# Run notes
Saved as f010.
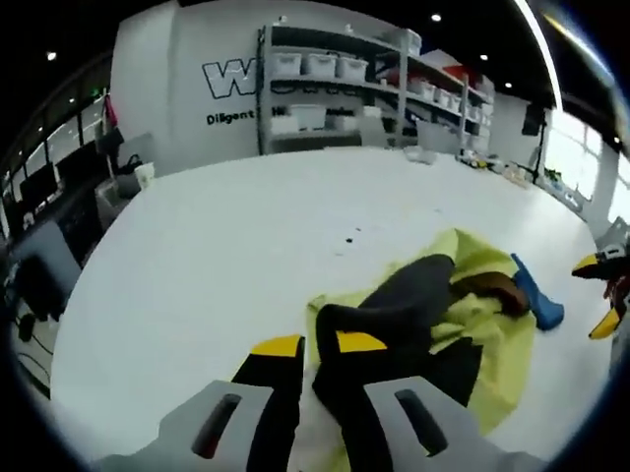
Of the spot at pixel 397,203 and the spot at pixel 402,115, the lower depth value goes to the spot at pixel 397,203.
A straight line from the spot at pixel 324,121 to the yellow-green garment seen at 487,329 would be 227.4 centimetres long.
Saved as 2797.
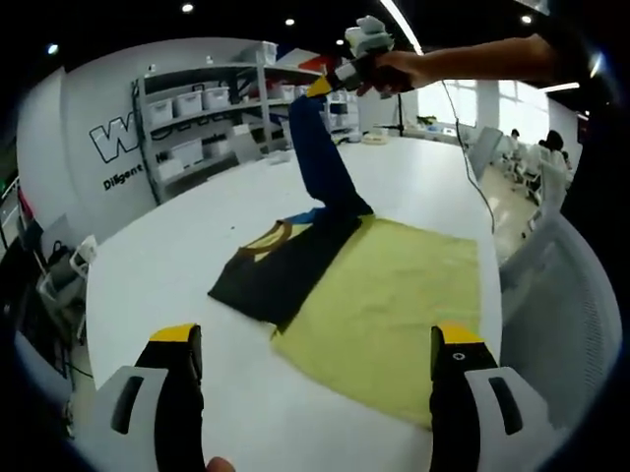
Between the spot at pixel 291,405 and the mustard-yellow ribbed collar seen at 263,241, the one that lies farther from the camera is the mustard-yellow ribbed collar seen at 263,241.
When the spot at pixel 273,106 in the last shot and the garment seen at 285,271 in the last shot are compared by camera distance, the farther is the spot at pixel 273,106 in the last shot.
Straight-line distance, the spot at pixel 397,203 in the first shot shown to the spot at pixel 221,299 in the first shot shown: 35.3 centimetres.
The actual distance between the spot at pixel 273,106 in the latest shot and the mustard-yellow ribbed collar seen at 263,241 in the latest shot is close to 341.7 centimetres.
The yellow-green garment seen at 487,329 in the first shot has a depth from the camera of 13.8 centimetres.
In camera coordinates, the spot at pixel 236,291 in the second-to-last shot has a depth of 20.6 centimetres.
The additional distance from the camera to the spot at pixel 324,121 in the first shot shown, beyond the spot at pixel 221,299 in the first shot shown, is 180.0 centimetres.
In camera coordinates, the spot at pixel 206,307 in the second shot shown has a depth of 28.6 centimetres.
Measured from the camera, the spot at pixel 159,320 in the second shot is 25.5 centimetres away.
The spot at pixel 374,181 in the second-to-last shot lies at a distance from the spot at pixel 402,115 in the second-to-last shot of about 206.4 centimetres.
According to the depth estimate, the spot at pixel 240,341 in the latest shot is 23.8 centimetres from the camera.
